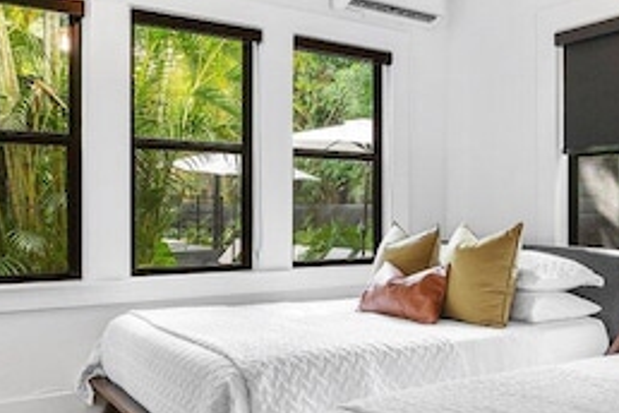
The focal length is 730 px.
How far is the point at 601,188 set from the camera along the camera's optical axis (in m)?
3.99

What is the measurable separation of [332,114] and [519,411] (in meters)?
3.09

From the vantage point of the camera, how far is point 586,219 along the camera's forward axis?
4.07 metres

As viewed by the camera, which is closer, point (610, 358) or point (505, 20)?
point (610, 358)

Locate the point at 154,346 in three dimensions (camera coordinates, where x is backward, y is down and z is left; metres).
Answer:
(-2.99, 0.56, 0.60)

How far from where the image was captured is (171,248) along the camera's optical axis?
4.17 meters

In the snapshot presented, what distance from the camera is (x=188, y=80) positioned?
4224mm

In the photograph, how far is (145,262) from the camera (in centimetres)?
408

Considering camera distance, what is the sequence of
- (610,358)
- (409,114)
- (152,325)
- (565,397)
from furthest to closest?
(409,114), (152,325), (610,358), (565,397)

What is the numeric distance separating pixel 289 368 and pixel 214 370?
0.25 meters

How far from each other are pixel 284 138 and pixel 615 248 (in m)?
1.99

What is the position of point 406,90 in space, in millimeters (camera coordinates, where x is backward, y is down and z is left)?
(-4824, -772, -657)

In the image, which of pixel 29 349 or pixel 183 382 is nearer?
pixel 183 382

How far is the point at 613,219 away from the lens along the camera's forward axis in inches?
155

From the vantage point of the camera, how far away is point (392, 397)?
2.02 m

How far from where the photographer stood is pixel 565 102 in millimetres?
4114

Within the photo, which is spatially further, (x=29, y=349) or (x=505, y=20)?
(x=505, y=20)

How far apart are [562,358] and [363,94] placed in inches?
90.0

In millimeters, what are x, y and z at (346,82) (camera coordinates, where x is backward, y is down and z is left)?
(-4764, -803, -256)

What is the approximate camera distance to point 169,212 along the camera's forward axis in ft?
13.7

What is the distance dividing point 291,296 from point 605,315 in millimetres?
1815

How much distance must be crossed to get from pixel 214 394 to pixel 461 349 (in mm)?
1028

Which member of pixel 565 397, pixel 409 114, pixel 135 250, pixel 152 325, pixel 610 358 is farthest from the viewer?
pixel 409 114
